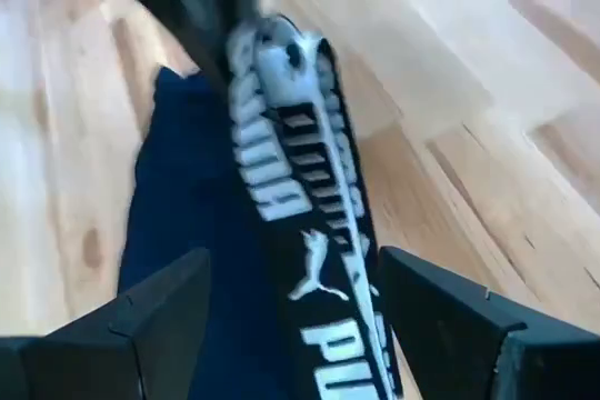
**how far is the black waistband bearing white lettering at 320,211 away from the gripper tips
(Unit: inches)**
approx. 1.4 inches

